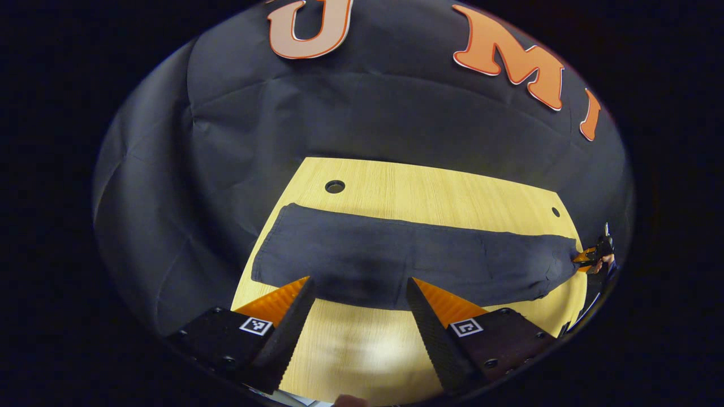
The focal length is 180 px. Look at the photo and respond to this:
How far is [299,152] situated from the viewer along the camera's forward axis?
57.8 cm

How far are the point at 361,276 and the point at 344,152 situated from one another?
0.43 m

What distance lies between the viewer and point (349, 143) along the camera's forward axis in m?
0.53

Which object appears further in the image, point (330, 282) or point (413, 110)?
point (413, 110)

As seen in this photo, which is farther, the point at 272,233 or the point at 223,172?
the point at 223,172

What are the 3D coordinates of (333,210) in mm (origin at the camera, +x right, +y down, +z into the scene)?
(-65, 9, 418)

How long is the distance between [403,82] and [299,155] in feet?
1.41

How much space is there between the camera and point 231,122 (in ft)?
1.38

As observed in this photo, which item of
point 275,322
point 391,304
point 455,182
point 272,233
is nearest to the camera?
point 275,322

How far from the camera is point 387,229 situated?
14.56 inches

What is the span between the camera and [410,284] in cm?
14.4

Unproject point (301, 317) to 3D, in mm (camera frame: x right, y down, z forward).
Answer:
(-42, 88, 100)

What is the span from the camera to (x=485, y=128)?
35.0 cm

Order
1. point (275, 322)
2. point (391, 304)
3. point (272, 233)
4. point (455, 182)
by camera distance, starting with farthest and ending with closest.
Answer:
point (455, 182) → point (272, 233) → point (391, 304) → point (275, 322)

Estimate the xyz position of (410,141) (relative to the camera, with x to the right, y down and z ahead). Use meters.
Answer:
(0.143, -0.217, 0.481)

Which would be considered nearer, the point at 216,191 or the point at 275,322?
the point at 275,322

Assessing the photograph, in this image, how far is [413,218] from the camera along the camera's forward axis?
39.9 centimetres

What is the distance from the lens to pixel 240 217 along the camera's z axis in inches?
26.39

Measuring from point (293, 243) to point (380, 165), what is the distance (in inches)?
14.67

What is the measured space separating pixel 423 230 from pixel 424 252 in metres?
0.06

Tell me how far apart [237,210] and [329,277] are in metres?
0.60

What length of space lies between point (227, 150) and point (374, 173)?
540 mm

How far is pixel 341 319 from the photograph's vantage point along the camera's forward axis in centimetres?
24.1
